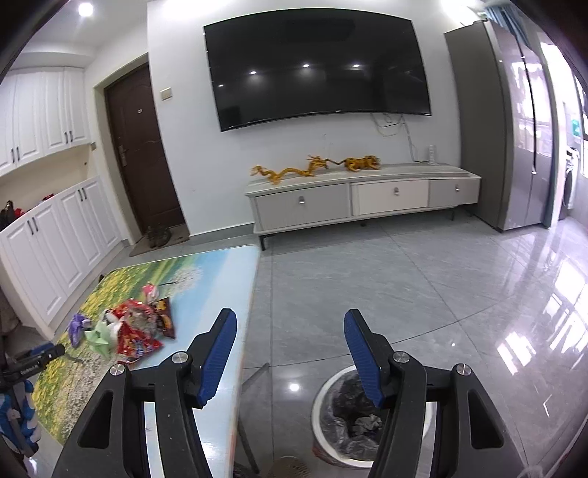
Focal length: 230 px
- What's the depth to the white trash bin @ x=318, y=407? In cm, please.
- 38.3 cm
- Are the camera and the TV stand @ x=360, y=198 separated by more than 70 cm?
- yes
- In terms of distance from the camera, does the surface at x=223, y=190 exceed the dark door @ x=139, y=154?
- no
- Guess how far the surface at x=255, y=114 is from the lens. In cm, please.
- 124.5 cm
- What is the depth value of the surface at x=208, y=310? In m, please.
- 0.397 m
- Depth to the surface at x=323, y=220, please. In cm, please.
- 142.7 cm
